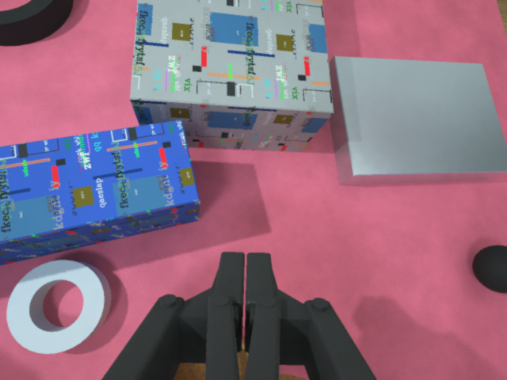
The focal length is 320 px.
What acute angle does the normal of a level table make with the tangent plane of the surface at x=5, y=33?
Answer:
0 degrees.
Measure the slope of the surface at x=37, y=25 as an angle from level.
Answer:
90 degrees.
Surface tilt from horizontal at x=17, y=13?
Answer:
0 degrees.
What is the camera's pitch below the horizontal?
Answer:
72 degrees.
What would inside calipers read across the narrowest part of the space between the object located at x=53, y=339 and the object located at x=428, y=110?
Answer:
20.3 cm.
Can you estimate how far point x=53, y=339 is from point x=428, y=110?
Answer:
34.2 cm.
